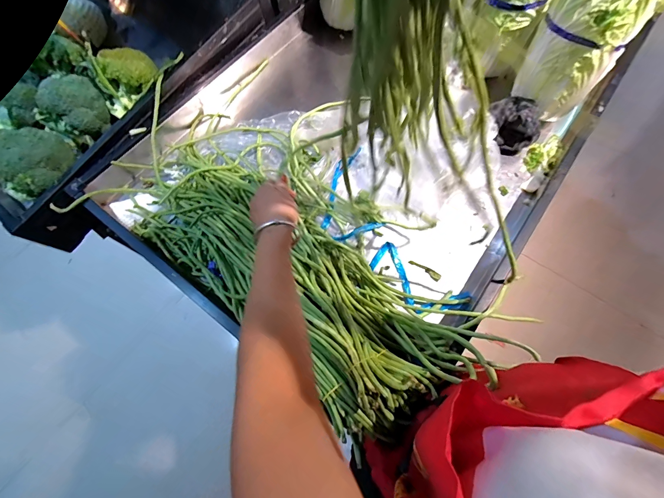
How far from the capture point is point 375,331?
0.542 meters

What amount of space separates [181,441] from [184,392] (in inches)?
7.26

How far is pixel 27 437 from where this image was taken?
1.315 meters

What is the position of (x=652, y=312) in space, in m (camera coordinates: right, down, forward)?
(1.454, 0.286, 1.409)

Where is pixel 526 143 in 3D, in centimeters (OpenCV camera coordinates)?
(43.6, -23.6, 69.6)

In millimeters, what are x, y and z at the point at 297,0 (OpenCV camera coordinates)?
(-96, -698, 874)

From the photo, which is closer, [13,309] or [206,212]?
[206,212]

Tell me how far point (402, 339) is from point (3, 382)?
75.04 inches

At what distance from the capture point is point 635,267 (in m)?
1.490

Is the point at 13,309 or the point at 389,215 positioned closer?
the point at 389,215

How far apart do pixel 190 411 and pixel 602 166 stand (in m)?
2.379

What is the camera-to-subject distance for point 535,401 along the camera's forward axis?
9.97 inches

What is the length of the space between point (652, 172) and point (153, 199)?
7.750ft

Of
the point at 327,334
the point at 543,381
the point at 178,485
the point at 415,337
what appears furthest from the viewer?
the point at 178,485

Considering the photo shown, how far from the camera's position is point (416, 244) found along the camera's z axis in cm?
64.7

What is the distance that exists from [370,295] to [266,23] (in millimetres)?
757

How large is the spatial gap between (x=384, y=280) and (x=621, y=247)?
160.4 centimetres

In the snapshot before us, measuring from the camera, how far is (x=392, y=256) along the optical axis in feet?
2.068

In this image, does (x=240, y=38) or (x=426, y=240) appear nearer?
(x=426, y=240)

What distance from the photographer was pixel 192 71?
74.0 cm

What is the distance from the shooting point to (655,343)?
1314 millimetres

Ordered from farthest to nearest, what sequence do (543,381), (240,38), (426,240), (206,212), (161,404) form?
(161,404) > (240,38) > (426,240) > (206,212) > (543,381)

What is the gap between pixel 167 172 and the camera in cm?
71.0
